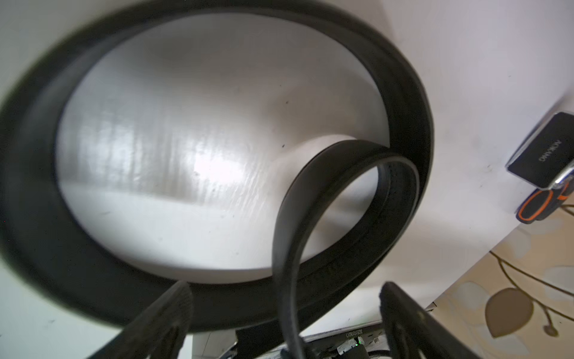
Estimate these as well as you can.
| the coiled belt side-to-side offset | 10.4 centimetres to the left |
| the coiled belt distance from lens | 8.9 centimetres |
